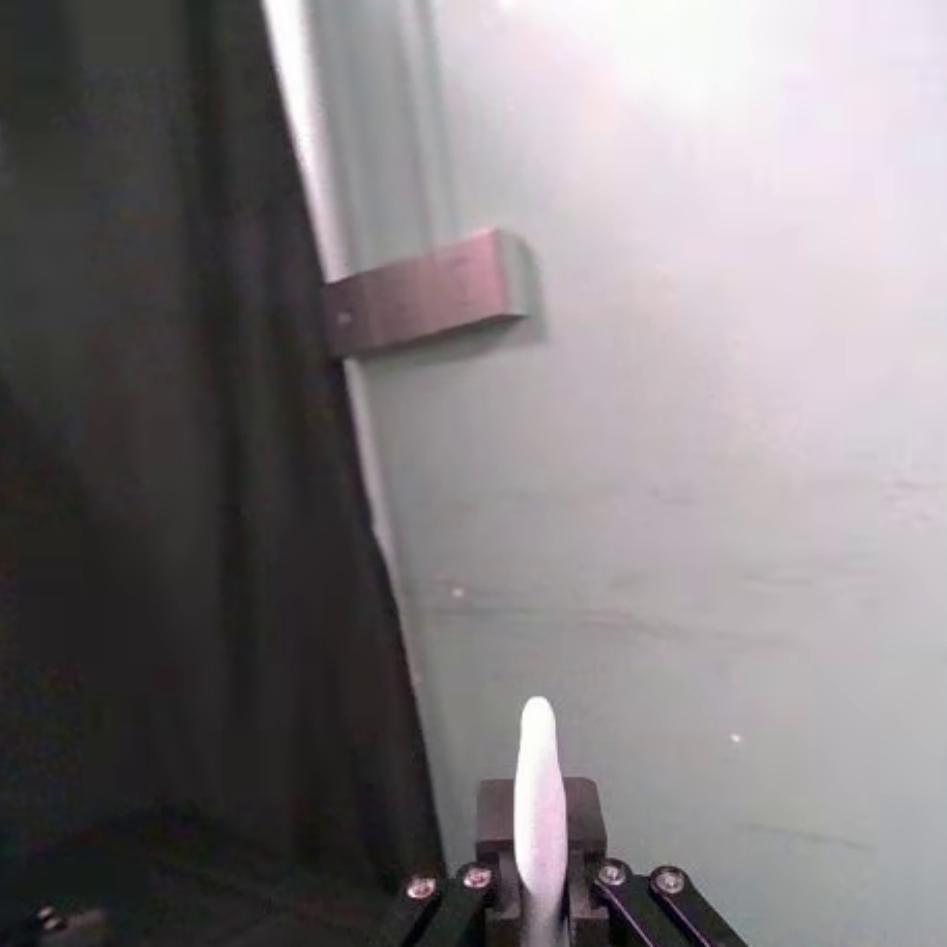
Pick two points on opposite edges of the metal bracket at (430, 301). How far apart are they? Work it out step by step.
True span ~ 9.1 cm
Edge pixels: (419, 255), (440, 337)
Span in the image = sqrt((440 - 419)**2 + (337 - 255)**2) = 85 px
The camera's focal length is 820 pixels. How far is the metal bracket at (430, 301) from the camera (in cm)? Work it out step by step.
Distance from the camera = focal length * true span / span in the image = 820 * 9.1 / 85 = 87.8 cm
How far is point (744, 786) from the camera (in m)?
0.80
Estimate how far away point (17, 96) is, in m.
0.83
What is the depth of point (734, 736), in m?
0.80
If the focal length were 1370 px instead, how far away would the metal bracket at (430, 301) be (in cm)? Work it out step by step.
Distance from the camera = focal length * true span / span in the image = 1370 * 9.1 / 85 = 146.7 cm
